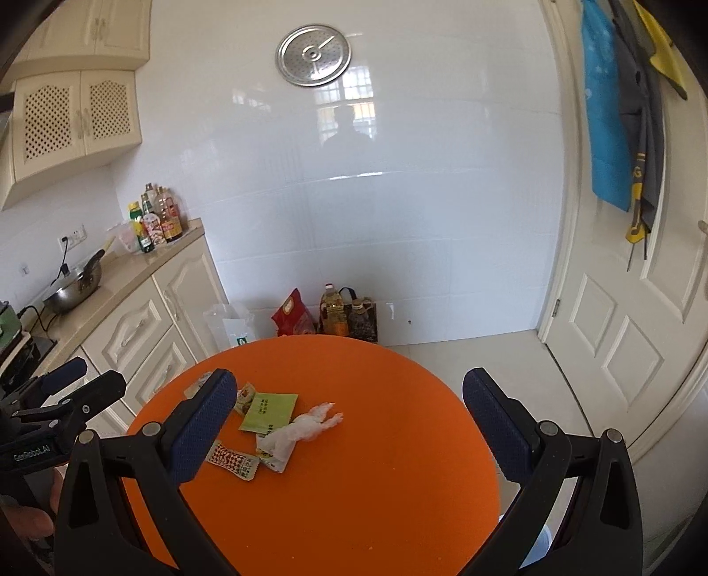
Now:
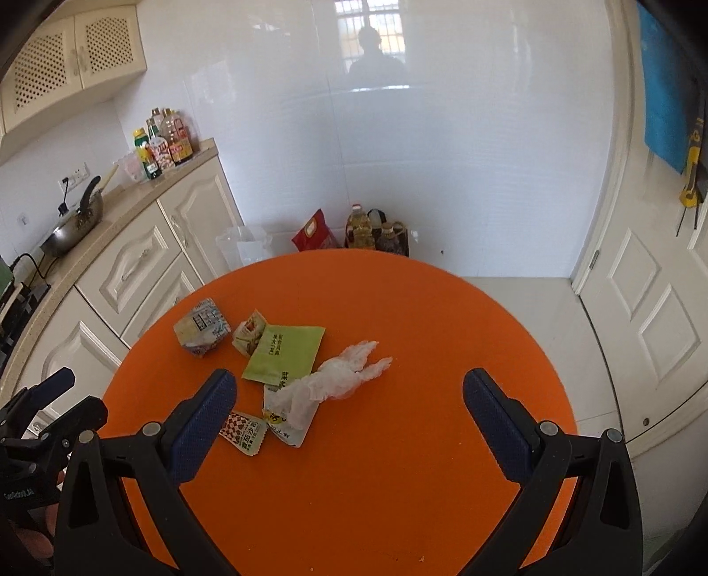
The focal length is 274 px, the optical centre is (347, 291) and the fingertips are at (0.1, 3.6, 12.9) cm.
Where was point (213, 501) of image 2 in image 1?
[219, 513]
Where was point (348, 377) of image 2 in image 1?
[313, 426]
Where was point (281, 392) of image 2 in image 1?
[268, 437]
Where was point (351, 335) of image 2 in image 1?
[316, 399]
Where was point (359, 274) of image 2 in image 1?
[323, 355]
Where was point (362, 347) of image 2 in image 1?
[323, 407]
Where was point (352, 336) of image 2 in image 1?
[317, 399]
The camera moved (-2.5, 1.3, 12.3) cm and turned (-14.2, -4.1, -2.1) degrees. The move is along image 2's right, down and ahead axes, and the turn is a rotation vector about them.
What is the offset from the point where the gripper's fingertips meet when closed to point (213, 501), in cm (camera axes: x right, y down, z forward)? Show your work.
Match in image 1: (219, 513)
Lens distortion: too large to triangulate
Depth ≈ 17.2 cm
Right of the camera ≈ -12.4 cm
Down from the camera ≈ 19.2 cm
From the fingertips = (right, down, depth) - fingertips = (-12.4, 19.2, 17.2) - (0.1, 3.6, 12.9) = (-12.5, 15.6, 4.3) cm
Would closing now pinch that exact spot? no
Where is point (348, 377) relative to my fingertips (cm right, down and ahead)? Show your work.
Match in image 1: (313, 426)
Lens distortion: too large to triangulate
Depth ≈ 23.6 cm
Right of the camera ≈ 0.1 cm
Down from the camera ≈ 7.7 cm
From the fingertips = (right, down, depth) - fingertips = (0.1, 7.7, 23.6) - (0.1, 3.6, 12.9) = (0.0, 4.1, 10.7) cm
Would closing now pinch that exact spot? no
